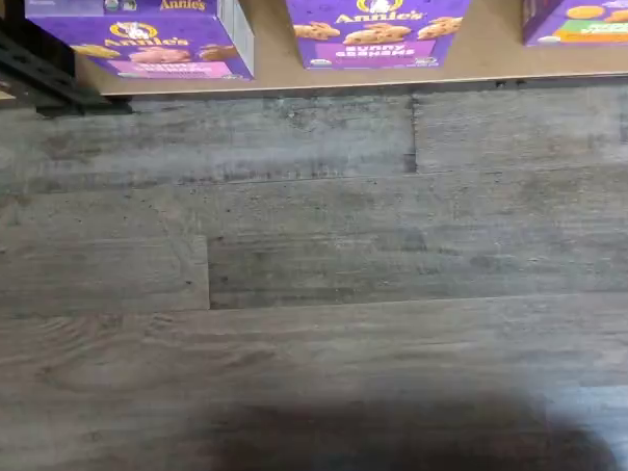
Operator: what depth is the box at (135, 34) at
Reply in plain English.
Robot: The estimated depth of the box at (135, 34) from the camera is 48.6 cm.
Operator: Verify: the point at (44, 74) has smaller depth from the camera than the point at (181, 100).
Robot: Yes.
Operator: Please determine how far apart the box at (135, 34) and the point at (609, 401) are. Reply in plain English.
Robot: The point at (609, 401) lies at a distance from the box at (135, 34) of about 59.7 cm.
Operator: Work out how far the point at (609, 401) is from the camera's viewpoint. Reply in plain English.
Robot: The camera sees the point at (609, 401) at a depth of 67.8 cm.
